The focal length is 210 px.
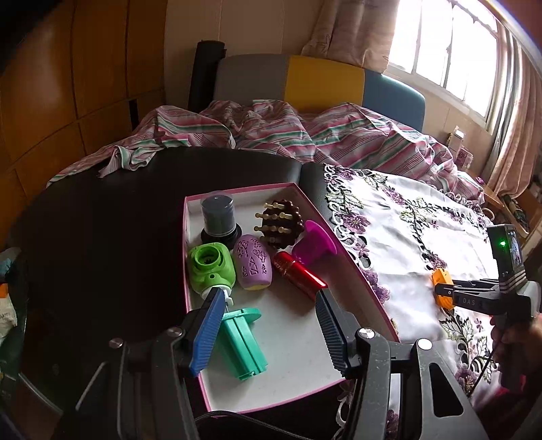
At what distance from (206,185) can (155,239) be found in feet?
0.542

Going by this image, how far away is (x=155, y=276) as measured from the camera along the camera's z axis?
0.795 ft

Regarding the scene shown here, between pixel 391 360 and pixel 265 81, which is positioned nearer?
pixel 391 360

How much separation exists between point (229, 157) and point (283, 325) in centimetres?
44.3

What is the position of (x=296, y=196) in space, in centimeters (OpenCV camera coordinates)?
(4.6, -6.8, 34.8)

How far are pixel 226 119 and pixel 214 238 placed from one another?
2.269 feet

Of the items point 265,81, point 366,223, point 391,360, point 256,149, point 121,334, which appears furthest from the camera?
point 265,81

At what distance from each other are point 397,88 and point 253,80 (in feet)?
2.441

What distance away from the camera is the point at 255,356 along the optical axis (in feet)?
0.492

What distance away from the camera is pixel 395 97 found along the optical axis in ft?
2.409

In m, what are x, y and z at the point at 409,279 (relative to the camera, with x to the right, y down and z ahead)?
(0.216, 0.065, 0.264)

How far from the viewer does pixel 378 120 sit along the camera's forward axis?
0.678 meters

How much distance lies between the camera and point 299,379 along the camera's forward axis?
163 millimetres

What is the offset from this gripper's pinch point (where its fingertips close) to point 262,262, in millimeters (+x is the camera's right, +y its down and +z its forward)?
(-7, -6, 102)

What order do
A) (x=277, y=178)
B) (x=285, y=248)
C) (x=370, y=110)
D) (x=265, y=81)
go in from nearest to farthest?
(x=285, y=248), (x=277, y=178), (x=370, y=110), (x=265, y=81)

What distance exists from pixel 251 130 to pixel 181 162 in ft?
1.029

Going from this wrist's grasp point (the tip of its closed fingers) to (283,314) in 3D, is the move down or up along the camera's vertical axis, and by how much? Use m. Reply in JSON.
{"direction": "down", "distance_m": 0.050}

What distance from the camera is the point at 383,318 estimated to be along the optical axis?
0.606ft

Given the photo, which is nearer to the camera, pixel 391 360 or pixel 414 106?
pixel 391 360

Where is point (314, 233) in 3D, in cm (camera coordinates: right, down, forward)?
(5.4, -0.5, 24.9)

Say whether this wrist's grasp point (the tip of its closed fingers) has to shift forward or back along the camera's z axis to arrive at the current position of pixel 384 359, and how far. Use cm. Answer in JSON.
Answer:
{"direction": "back", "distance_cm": 7.4}

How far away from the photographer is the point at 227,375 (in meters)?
0.162

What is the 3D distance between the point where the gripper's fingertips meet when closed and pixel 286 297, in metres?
0.107

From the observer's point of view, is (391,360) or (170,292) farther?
(170,292)

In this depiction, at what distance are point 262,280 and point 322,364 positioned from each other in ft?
0.362

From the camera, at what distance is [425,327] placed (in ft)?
0.662

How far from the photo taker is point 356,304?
0.734 ft
